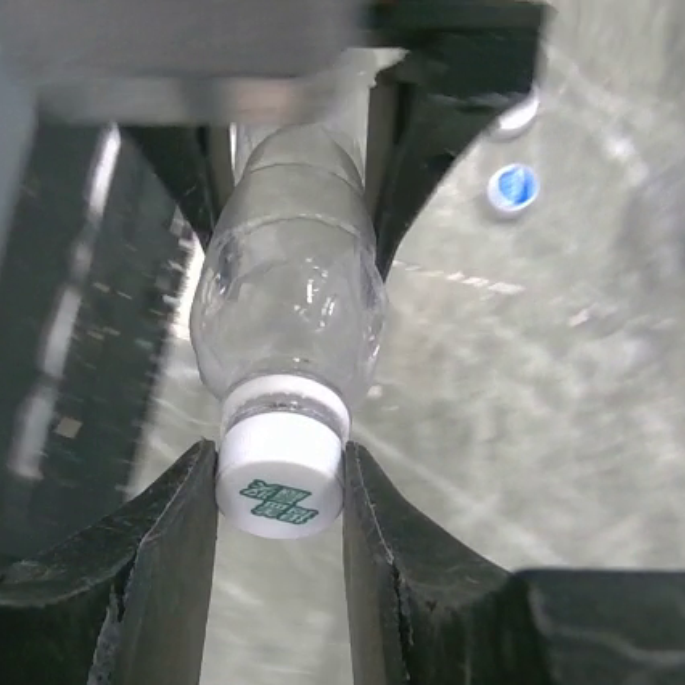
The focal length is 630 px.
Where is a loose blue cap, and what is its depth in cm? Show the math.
Location: (512, 188)
Endpoints: (512, 164), (512, 217)
Size in the image = 217 - 164 = 53 px
True size ≈ 3.3 cm
Distance = focal length * true size / size in the image = 630 * 3.3 / 53 = 39.2 cm
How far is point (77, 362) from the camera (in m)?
0.397
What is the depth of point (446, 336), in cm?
40.6
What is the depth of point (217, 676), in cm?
10.5
